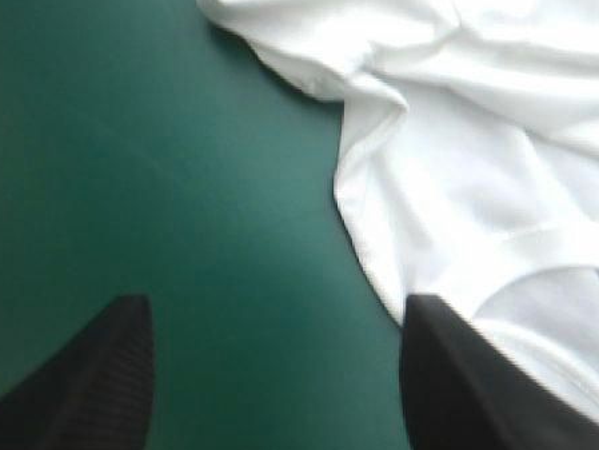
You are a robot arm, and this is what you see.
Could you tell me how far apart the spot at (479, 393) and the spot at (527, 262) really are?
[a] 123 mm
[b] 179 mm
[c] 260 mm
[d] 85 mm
[c]
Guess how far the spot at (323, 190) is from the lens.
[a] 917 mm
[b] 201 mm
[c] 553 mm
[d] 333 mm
[d]
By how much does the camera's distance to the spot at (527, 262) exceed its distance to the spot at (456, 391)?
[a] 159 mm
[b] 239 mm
[b]
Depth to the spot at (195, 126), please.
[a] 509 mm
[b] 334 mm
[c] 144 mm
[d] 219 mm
[b]
